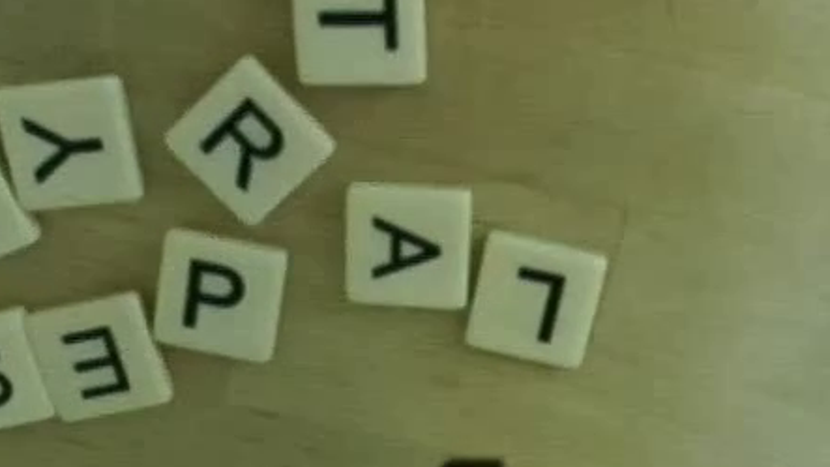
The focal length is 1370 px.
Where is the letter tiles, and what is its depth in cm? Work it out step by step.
Position in the image: (222, 295)
Endpoints: (157, 284), (281, 308)
Apparent span = sqrt((281 - 157)^2 + (308 - 284)^2) = 126 px
Real span: about 1.9 cm
Depth = focal length * real span / apparent span = 1370 * 1.9 / 126 = 20.7 cm
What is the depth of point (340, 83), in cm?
20.4
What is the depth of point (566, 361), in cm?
22.0
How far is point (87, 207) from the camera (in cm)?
21.3
